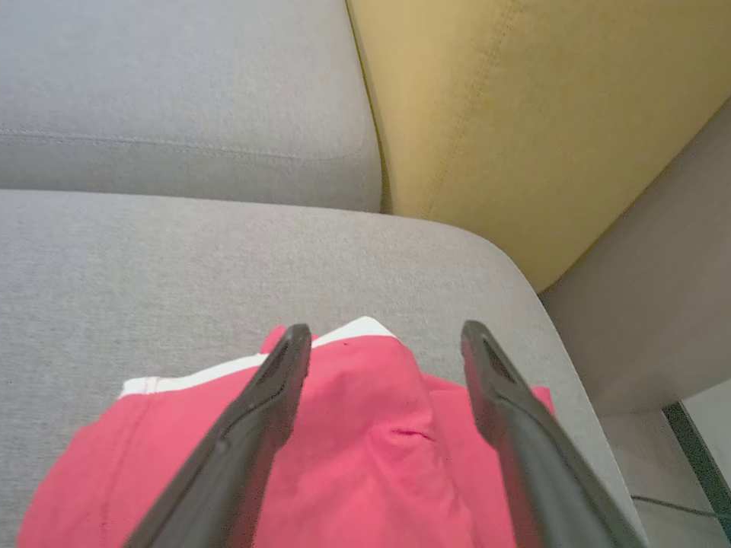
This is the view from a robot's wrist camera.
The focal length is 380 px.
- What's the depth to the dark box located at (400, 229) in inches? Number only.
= Not in view
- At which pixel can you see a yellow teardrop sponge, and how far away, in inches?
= No yellow teardrop sponge in this image
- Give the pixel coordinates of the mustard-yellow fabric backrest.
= (538, 113)
